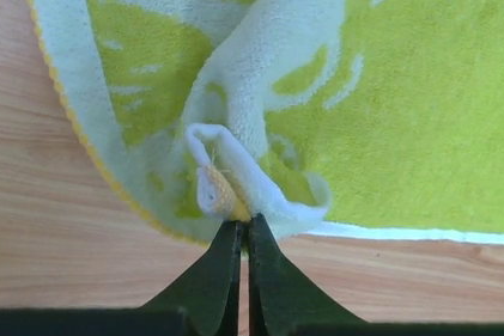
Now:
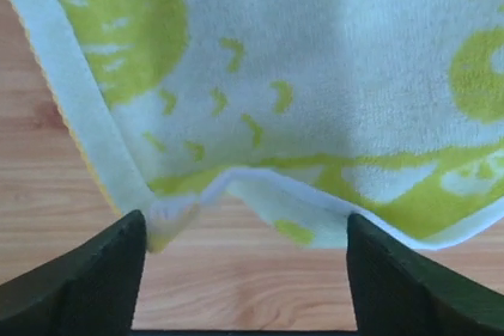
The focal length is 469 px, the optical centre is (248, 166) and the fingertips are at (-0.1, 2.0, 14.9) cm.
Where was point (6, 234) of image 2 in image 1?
[32, 198]
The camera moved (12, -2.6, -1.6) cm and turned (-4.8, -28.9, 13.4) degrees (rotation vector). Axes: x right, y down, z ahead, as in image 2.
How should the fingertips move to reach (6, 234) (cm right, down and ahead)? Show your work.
In image 1: (32, 198)
Lens distortion: small
Corrected for the turn = (32, 198) rotated by (4.8, 28.9, -13.4) degrees = (288, 175)
Parallax in x = 288 - 6 = 282 px
Pixels from centre = 288 - 248 = 40 px
Depth = (focal length * move right - pixels from centre * move ahead) / parallax = (469 * 12 - 40 * (-1.6)) / 282 = (5628 - (-64)) / 282 = 5692 / 282 = 20.2 cm
Right of the camera = (x - centre x) * depth / focal length = (6 - 248) * 20.2 / 469 = -10.4 cm
Down from the camera = (y - centre y) * depth / focal length = (234 - 166) * 20.2 / 469 = 2.9 cm
Offset = (right, down, depth) - fingertips = (-10.4, 2.9, 20.2) - (-0.1, 2.0, 14.9) = (-10.3, 0.9, 5.3) cm
Would the fingertips close on that exact spot? no
